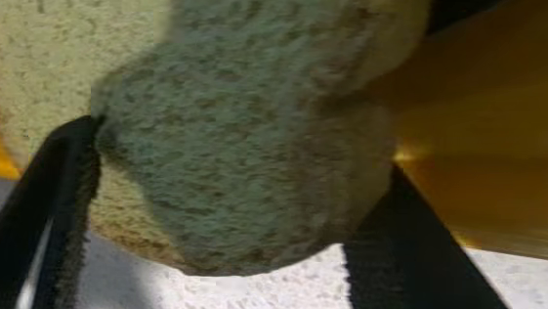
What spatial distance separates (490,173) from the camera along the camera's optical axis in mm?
134

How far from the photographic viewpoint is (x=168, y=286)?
0.209 meters

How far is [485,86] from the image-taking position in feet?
0.418

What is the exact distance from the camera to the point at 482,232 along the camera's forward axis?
12.8 centimetres

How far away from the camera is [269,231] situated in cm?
10.3

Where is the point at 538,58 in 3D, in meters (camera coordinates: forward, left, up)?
(0.120, -0.045, 0.016)

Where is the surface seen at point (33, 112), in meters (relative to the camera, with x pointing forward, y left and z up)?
(0.116, 0.046, 0.008)

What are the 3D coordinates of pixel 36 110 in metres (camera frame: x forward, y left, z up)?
(0.116, 0.045, 0.008)

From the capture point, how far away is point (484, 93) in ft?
0.421

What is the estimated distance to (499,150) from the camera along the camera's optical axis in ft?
0.434

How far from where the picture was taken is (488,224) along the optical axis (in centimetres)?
12.8

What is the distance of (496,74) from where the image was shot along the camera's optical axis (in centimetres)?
12.5
